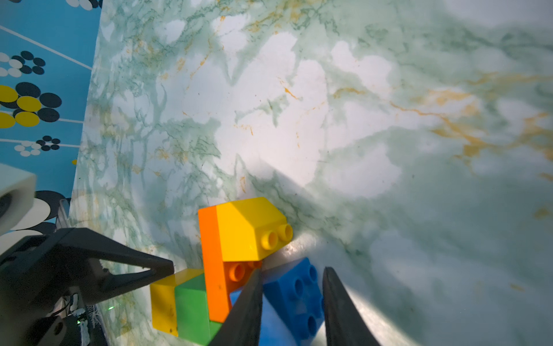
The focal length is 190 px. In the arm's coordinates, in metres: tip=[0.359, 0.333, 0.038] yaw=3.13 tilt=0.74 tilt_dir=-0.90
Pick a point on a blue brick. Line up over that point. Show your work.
Blue brick: at (296, 291)
Where the gripper would land: (288, 279)
Offset right in the image ≈ 0.003 m
Offset up in the image ≈ -0.005 m
Image right, in the arm's axes = (cos(yaw), sin(yaw)) = (cos(3.13), sin(3.13)) = (-1.000, 0.012)
Image up, in the arm's axes = (-sin(yaw), cos(yaw)) = (-0.012, -1.000)
Move = offset right × image right + offset up × image up = 0.003 × (-1.000, 0.012) + (-0.005) × (-0.012, -1.000) = (-0.003, 0.005) m
Goal = tip + move = (0.359, 0.333) + (-0.003, 0.005) = (0.356, 0.338) m
Distance to move = √((-0.003)² + 0.005²) = 0.006 m
Lined up already (within 0.02 m)? 0.006 < 0.02, so yes
